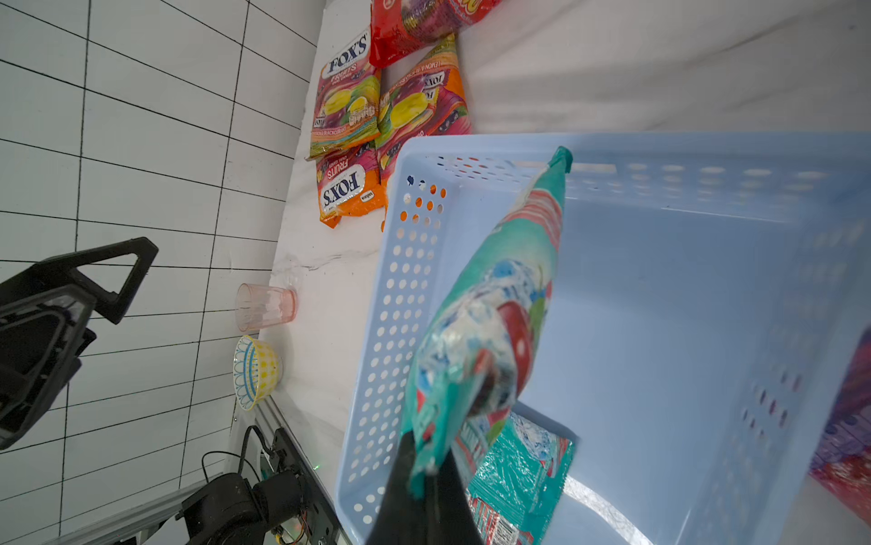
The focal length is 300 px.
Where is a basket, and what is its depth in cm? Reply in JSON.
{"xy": [709, 319], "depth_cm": 18.8}
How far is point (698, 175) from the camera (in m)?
0.149
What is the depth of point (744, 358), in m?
0.178
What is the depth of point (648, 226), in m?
0.209
